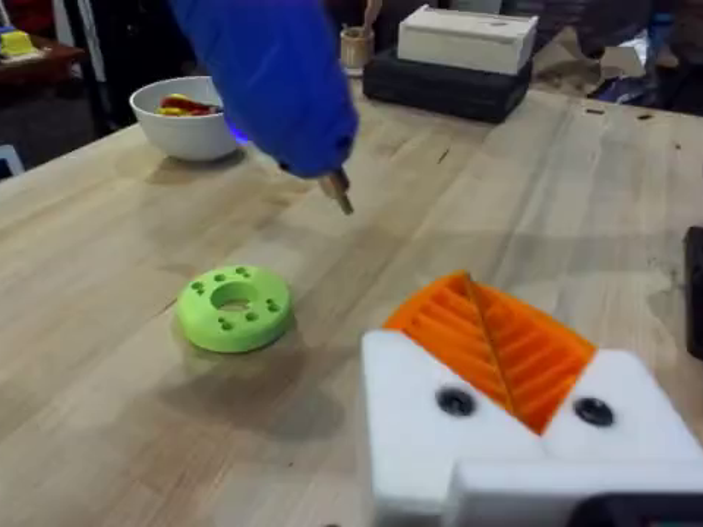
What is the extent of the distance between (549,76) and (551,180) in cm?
45.5

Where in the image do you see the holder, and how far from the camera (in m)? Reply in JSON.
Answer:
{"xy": [235, 308], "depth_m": 0.430}

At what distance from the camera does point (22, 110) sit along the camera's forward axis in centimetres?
317.5

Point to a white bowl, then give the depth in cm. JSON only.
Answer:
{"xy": [186, 123], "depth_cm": 58.4}

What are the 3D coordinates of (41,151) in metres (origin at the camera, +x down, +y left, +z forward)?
(-0.577, 1.597, 2.713)

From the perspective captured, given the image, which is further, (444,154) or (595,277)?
(444,154)

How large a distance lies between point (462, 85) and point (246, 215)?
404 millimetres

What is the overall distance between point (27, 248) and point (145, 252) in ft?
0.374

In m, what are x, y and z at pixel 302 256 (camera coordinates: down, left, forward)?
(-0.006, 0.046, 0.499)

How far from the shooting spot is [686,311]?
45.3 cm

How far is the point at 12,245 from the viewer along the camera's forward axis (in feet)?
1.644

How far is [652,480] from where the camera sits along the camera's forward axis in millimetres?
86

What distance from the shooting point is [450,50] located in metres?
0.804

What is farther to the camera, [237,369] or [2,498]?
[237,369]

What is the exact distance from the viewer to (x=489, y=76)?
78.1 cm

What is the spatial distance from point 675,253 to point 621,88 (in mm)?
611

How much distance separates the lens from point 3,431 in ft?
1.085

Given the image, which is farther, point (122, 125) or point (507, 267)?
point (122, 125)

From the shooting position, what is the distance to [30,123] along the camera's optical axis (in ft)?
9.927
